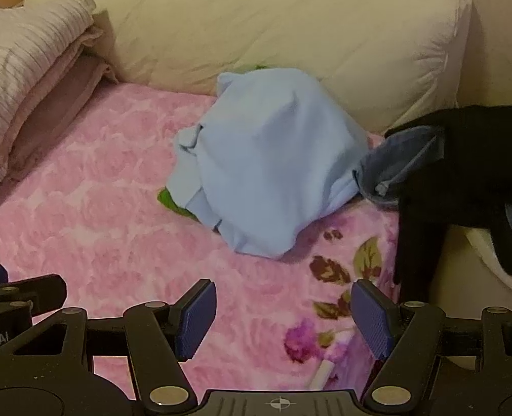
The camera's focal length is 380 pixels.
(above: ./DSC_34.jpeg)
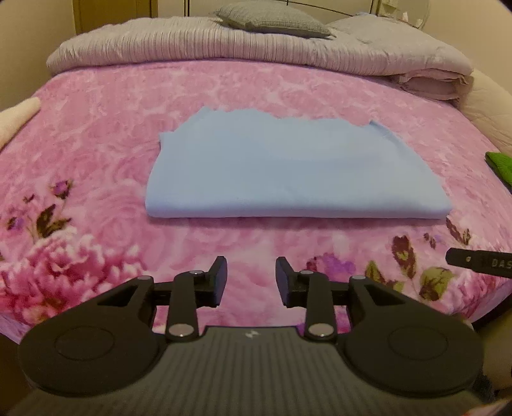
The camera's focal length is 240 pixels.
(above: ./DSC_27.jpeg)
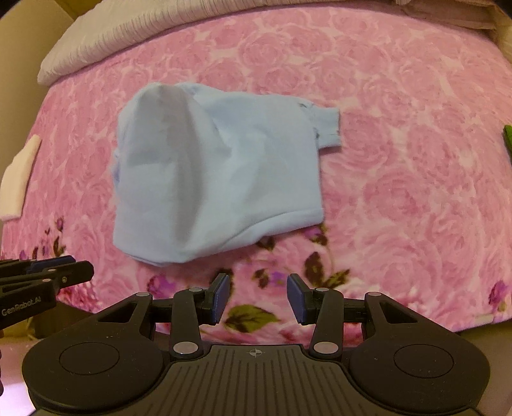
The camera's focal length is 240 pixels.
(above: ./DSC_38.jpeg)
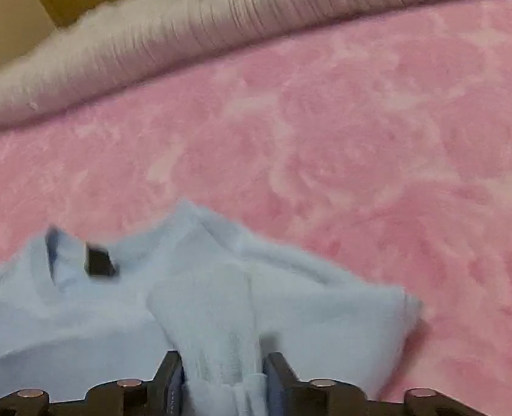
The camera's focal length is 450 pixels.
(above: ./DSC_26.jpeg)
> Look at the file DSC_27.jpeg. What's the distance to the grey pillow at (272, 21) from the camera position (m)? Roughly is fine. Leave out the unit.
0.69
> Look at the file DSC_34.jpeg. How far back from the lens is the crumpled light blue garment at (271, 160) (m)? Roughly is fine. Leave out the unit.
0.57
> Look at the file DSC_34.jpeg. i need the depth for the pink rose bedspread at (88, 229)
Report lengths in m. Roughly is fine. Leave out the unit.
0.66
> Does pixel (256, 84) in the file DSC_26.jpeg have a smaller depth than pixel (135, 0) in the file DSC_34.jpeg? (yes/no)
Yes.
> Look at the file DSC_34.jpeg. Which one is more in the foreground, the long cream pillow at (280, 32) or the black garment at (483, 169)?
black garment
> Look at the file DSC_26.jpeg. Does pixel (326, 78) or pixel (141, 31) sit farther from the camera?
pixel (141, 31)
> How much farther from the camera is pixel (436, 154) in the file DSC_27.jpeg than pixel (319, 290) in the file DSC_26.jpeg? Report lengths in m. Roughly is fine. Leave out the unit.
0.26
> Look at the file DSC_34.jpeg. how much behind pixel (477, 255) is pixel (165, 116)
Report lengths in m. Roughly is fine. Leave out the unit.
0.34
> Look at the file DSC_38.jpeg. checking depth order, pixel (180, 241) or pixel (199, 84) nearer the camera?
pixel (180, 241)
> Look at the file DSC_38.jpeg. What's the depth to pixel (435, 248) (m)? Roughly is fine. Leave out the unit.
0.30
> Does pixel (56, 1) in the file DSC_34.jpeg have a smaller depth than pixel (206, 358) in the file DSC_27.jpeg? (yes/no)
No.
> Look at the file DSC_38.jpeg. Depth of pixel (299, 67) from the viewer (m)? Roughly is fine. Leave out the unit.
0.43
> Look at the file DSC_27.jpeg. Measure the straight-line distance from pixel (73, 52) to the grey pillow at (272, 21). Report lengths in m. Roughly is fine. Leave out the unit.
0.80
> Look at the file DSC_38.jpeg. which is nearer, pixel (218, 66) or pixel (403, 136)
pixel (403, 136)
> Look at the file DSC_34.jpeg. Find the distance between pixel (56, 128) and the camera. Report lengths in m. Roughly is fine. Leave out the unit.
0.84
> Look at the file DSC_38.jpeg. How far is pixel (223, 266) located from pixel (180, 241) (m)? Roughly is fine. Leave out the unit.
0.09
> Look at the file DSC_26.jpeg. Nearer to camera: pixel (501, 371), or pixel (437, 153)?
pixel (501, 371)
